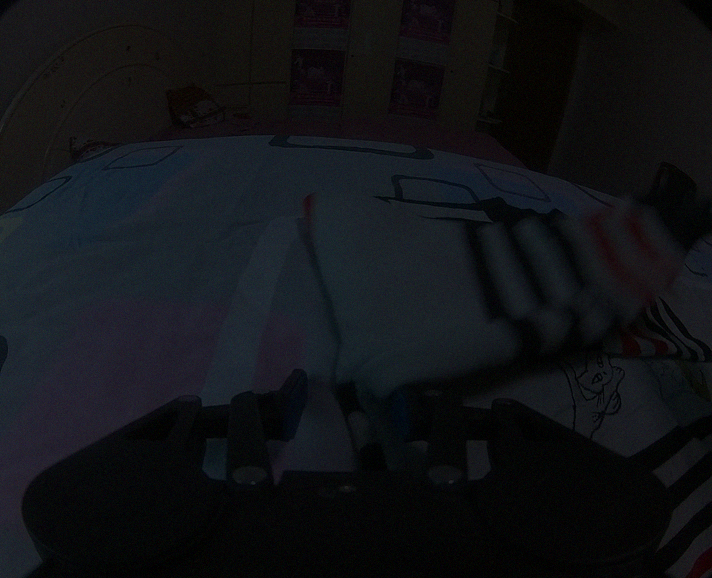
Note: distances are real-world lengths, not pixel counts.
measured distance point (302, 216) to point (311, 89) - 2355 millimeters
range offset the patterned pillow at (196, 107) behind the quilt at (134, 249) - 1206 millimeters
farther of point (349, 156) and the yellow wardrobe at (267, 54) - The yellow wardrobe at (267, 54)
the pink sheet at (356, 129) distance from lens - 1537 millimeters
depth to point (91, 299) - 168 millimeters
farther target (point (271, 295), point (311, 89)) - Point (311, 89)
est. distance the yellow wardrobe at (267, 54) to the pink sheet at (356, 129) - 1149 millimeters
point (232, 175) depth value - 341 millimeters
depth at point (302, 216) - 283 millimeters
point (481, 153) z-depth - 1463 millimeters
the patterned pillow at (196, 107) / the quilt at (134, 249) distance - 1733 millimeters
